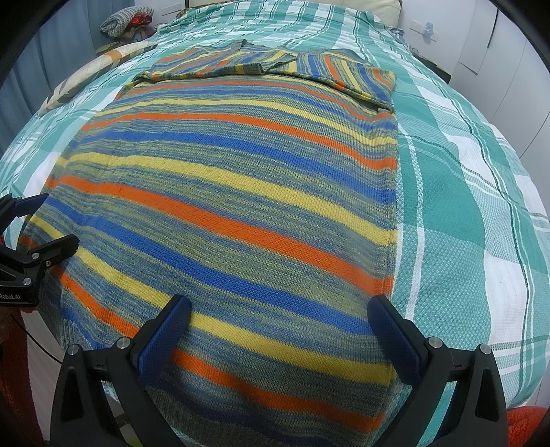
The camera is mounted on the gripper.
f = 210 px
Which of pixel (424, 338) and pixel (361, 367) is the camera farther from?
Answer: pixel (361, 367)
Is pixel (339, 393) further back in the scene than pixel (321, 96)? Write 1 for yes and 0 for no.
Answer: 0
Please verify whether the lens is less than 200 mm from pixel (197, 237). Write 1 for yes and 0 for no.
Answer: 1
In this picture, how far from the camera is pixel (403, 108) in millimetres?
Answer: 200
